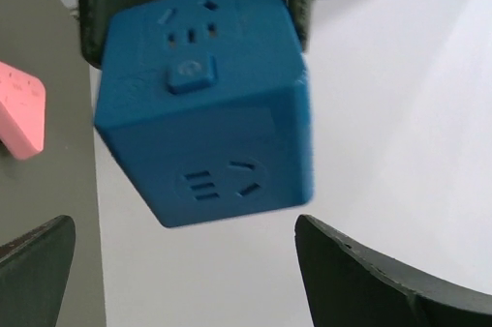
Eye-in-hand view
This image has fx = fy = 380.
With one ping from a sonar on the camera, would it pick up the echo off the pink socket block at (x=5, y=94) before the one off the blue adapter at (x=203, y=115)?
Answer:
no
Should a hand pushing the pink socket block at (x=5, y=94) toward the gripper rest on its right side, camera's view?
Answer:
no
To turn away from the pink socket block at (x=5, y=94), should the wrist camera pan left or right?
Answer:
right
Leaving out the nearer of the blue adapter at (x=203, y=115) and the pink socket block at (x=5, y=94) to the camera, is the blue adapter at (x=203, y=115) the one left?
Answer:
no
